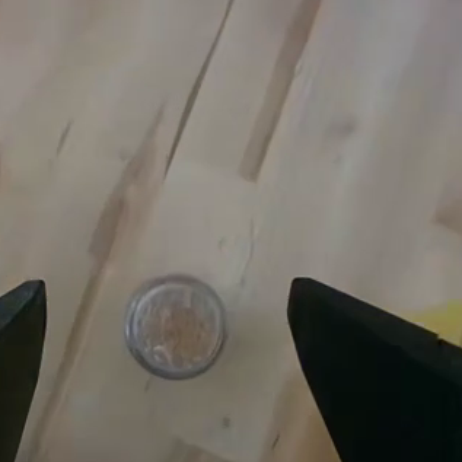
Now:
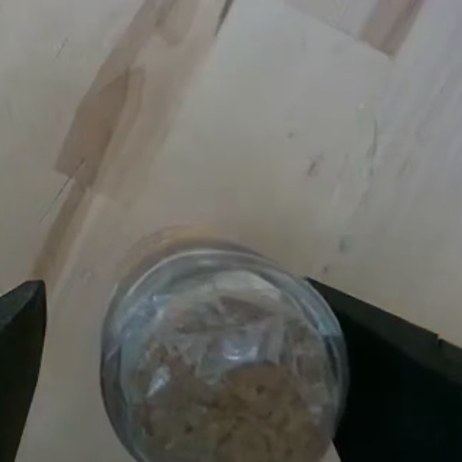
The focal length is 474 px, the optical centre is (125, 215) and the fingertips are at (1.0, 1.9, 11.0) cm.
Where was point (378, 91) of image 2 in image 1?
[249, 202]
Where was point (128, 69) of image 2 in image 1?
[121, 200]
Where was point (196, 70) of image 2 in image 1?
[155, 198]
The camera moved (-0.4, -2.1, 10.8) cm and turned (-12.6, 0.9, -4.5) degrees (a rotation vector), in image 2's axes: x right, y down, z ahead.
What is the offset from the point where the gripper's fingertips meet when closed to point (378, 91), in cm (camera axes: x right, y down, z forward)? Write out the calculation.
In image 1: (249, 202)
Lens distortion: small
With the camera's turn undone = (249, 202) rotated by (12.6, -0.9, 4.5) degrees = (249, 106)
Parallax in x = 249 - 378 = -129 px
Pixels from centre = 249 - 125 = 124 px
Depth = (focal length * move right - pixels from centre * move ahead) / parallax = (474 * (-0.4) - 124 * 10.8) / (-129) = (-189.6 - 1339.2) / (-129) = -1528.8 / (-129) = 11.9 cm
Right of the camera = (x - centre x) * depth / focal length = (378 - 125) * 11.9 / 474 = 6.4 cm
Down from the camera = (y - centre y) * depth / focal length = (91 - 215) * 11.9 / 474 = -3.1 cm
From the fingertips = (right, down, depth) - fingertips = (6.4, -3.1, 11.9) - (1.0, 1.9, 11.0) = (5.4, -5.0, 0.9) cm
Between the fingers? no
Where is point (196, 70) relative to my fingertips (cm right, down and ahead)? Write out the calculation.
In image 1: (155, 198)
Lens distortion: small
With the camera's turn undone = (155, 198) rotated by (12.6, -0.9, 4.5) degrees = (154, 93)
Parallax in x = 154 - 196 = -42 px
Pixels from centre = 154 - 125 = 29 px
Depth = (focal length * move right - pixels from centre * move ahead) / parallax = (474 * (-0.4) - 29 * 10.8) / (-42) = (-189.6 - 313.2) / (-42) = -502.8 / (-42) = 12.0 cm
Right of the camera = (x - centre x) * depth / focal length = (196 - 125) * 12.0 / 474 = 1.8 cm
Down from the camera = (y - centre y) * depth / focal length = (70 - 215) * 12.0 / 474 = -3.7 cm
From the fingertips = (right, down, depth) - fingertips = (1.8, -3.7, 12.0) - (1.0, 1.9, 11.0) = (0.8, -5.6, 1.0) cm
Between the fingers? no
